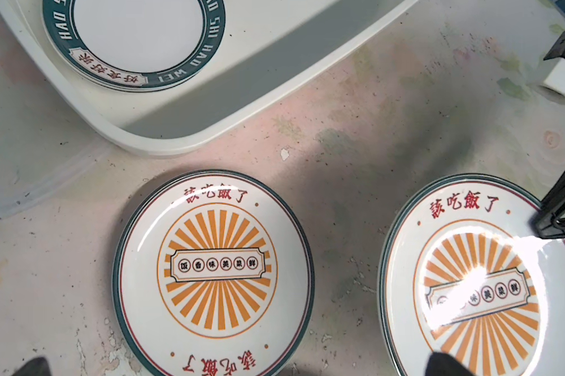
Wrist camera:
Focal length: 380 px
Prompt: side-to-side offset of the teal-lettered plate at column 133, row 11 from fingertips
Response: Left by 11.2cm

Prompt: side-to-side offset of the lettered plate at column 486, row 293 from fingertips
Response: Right by 18.9cm

Prompt: In the approach direction, what's the distance between the fingertips and the lettered plate at column 486, row 293?
Response: 14.7cm

